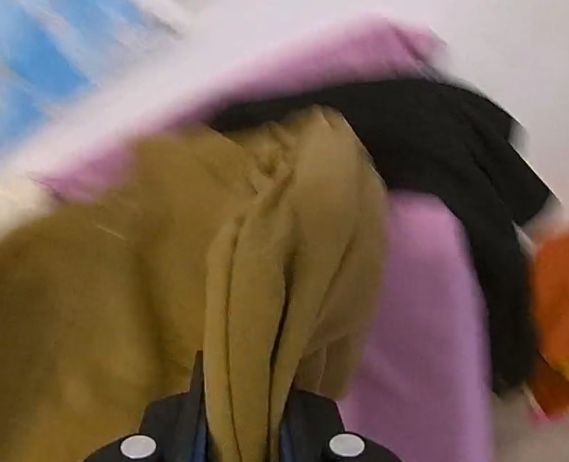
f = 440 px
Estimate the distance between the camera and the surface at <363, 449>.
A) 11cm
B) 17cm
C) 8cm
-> C) 8cm
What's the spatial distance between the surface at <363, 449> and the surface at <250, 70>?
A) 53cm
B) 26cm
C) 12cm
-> A) 53cm
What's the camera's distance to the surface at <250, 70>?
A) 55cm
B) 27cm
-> A) 55cm
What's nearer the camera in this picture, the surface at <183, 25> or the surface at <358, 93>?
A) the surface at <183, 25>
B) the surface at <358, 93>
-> B) the surface at <358, 93>
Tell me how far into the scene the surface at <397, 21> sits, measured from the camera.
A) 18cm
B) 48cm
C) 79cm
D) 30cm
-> B) 48cm
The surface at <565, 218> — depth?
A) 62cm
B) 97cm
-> A) 62cm
